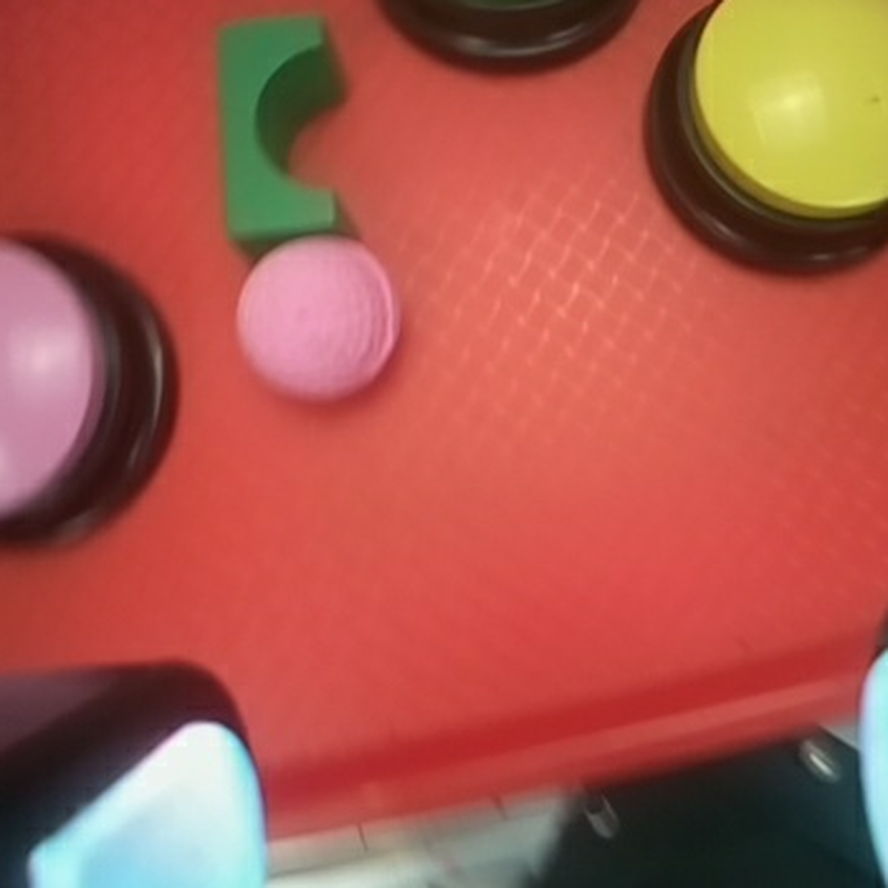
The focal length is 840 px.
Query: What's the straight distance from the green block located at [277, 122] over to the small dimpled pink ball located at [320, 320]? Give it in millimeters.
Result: Approx. 69 mm.
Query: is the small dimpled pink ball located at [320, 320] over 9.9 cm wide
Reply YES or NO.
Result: NO.
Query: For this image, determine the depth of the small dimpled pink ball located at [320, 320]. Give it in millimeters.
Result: Approx. 204 mm.
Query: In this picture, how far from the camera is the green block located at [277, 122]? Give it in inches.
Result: Approx. 9.1 in.
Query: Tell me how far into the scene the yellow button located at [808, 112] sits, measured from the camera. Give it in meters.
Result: Approx. 0.217 m.
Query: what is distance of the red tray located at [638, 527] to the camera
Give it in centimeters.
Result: Approx. 23.9 cm.
